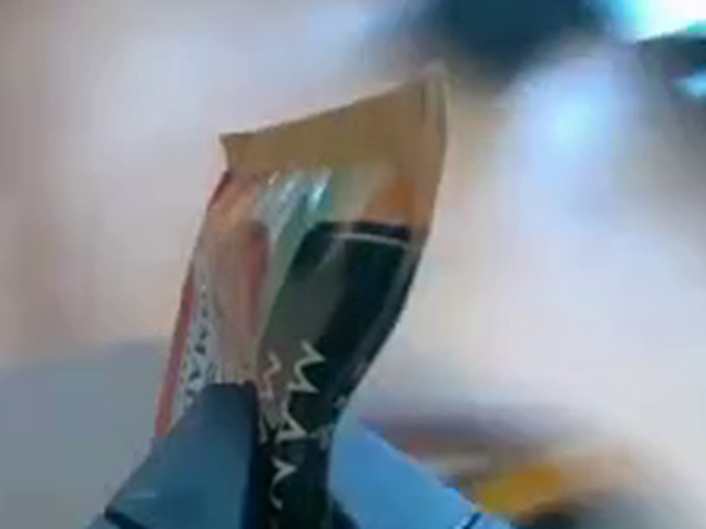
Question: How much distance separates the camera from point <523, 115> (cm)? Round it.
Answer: 48

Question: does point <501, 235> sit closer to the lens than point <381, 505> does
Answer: no

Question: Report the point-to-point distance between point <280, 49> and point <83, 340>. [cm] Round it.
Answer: 20

